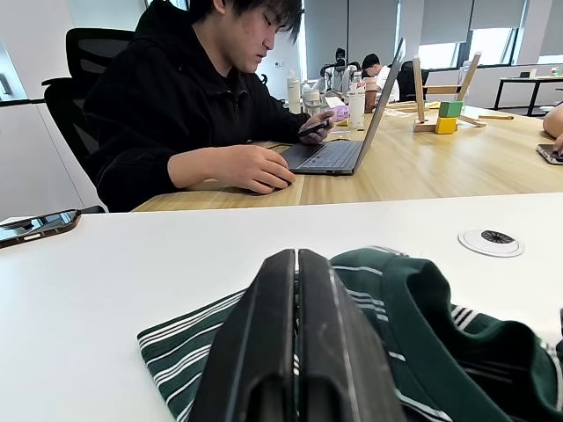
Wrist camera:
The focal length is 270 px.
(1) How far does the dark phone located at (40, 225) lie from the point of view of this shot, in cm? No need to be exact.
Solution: Approx. 40 cm
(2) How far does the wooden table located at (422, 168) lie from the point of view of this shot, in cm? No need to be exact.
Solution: Approx. 49 cm
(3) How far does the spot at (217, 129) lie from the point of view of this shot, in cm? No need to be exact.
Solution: Approx. 67 cm
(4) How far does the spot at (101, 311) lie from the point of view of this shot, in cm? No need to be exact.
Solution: Approx. 24 cm
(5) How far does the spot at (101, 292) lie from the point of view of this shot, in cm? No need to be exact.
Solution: Approx. 26 cm
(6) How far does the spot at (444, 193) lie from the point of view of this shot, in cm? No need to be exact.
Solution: Approx. 39 cm
